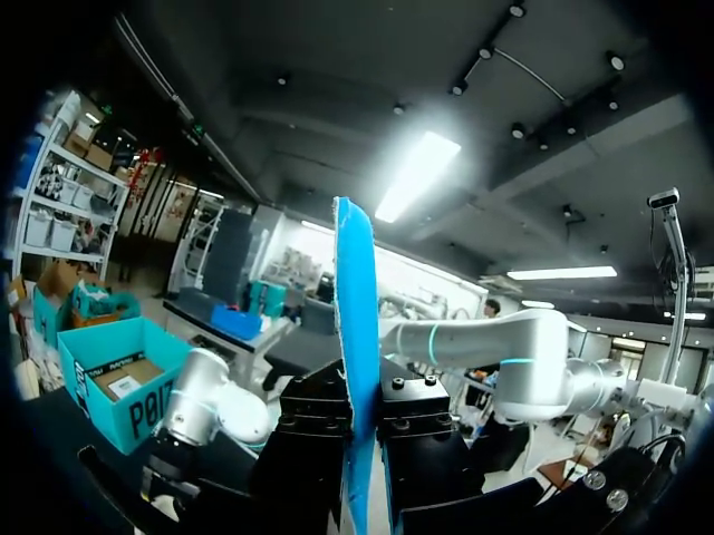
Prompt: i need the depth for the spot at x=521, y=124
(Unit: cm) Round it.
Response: 134 cm

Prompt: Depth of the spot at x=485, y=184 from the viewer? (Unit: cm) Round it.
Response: 231 cm

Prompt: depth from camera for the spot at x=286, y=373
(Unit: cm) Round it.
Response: 119 cm

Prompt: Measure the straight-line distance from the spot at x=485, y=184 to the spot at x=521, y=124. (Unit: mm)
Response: 997 mm

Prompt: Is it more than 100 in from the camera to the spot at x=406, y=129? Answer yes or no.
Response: no

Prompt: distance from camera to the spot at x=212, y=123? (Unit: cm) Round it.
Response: 226 cm

